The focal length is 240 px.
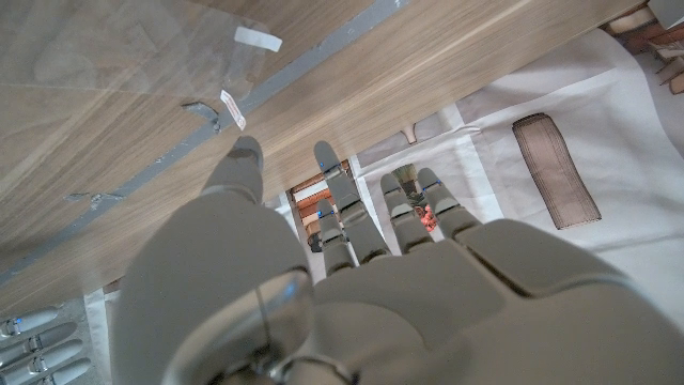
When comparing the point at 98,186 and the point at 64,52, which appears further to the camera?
the point at 98,186

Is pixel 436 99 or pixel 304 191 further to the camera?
pixel 304 191

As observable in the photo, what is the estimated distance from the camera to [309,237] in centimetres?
49.5

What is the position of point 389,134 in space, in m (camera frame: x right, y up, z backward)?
(0.094, 0.104, -0.419)

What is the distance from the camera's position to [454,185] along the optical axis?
1.299ft

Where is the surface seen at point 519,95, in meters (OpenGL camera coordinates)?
(0.284, 0.146, -0.367)

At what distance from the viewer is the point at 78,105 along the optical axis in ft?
0.492

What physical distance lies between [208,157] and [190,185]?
74 mm

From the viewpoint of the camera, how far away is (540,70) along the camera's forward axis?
0.360 meters

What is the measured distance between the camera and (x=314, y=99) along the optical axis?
0.790 ft

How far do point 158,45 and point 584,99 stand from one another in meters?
0.500

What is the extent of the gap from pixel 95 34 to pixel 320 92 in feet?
0.509

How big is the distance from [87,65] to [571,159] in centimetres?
51.9

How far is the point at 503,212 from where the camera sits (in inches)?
14.53

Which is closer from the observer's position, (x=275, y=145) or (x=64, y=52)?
(x=64, y=52)

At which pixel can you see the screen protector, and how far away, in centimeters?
[150, 64], 14.3 centimeters

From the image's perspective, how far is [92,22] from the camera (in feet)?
0.374

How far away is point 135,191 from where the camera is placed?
271 mm
